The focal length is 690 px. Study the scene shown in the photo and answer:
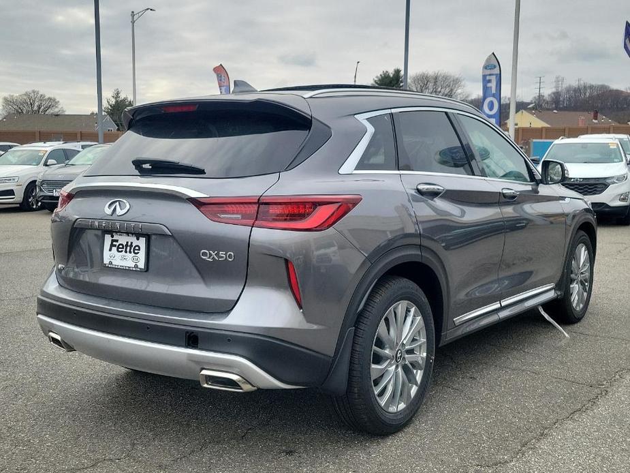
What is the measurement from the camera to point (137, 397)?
4051mm

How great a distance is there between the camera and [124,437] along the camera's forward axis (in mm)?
3486

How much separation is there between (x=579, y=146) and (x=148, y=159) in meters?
13.5

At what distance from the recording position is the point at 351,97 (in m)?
3.69

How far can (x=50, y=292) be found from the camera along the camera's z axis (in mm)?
3584

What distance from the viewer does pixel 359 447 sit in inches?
133

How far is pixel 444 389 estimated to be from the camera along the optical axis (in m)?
4.17

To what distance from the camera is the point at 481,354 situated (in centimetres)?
494

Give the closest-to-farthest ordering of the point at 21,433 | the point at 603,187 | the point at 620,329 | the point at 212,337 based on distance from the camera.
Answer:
the point at 212,337, the point at 21,433, the point at 620,329, the point at 603,187

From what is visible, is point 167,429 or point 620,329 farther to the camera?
point 620,329

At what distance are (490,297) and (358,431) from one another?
139 cm

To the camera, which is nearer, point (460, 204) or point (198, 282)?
point (198, 282)

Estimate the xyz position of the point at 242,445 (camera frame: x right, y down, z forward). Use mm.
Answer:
(-355, 1027, 3387)

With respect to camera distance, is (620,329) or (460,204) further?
(620,329)

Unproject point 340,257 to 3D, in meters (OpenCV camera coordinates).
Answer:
(0.11, 0.09, 3.04)

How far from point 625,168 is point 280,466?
12.5 metres

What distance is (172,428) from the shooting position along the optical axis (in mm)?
3602

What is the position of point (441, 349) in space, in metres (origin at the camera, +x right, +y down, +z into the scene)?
(0.93, 0.83, 5.09)

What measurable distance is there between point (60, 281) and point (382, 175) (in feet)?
5.73

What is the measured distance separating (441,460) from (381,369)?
0.50m

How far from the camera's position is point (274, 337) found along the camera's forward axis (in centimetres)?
291

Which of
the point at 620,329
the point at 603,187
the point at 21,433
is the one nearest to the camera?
the point at 21,433

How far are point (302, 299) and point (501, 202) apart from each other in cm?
198
